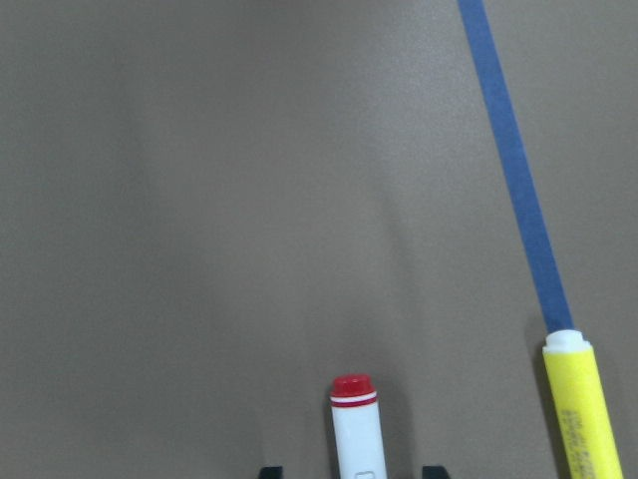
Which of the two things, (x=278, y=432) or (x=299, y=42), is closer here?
(x=278, y=432)

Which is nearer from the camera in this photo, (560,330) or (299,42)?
(560,330)

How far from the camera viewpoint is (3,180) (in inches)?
6.97

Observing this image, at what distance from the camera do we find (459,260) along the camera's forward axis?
17.2 cm

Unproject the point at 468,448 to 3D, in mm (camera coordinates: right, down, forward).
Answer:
(52, 73, 163)

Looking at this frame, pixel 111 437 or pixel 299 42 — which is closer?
pixel 111 437

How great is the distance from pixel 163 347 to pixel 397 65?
0.458 feet

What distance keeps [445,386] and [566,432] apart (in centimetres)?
4.1

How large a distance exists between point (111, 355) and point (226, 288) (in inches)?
1.89

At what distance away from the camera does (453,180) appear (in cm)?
17.6

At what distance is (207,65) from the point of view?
0.601 feet

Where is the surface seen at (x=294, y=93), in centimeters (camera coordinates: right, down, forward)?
(-1.0, -5.8, 18.1)

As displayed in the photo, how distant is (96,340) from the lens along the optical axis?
16.9 centimetres

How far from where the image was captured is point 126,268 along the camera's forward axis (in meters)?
0.172

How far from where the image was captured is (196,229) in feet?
0.571

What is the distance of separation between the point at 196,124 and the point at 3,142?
7.6cm

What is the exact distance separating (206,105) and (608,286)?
0.545 feet

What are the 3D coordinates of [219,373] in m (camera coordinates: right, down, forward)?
(-0.036, 0.048, 0.167)

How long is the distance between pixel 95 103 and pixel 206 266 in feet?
0.259

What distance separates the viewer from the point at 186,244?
0.173 meters

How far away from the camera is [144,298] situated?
0.559ft
